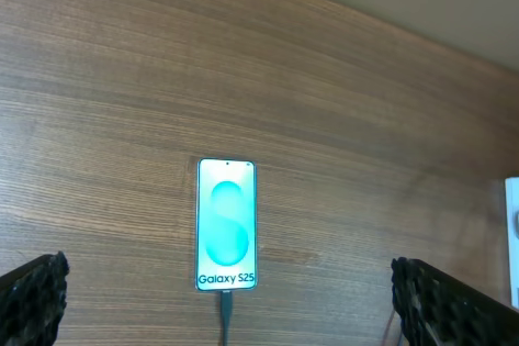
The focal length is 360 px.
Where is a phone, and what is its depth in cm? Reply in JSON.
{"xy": [226, 201], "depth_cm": 41.0}
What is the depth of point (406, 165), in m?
0.518
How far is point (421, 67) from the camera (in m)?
0.570
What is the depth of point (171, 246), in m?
0.384
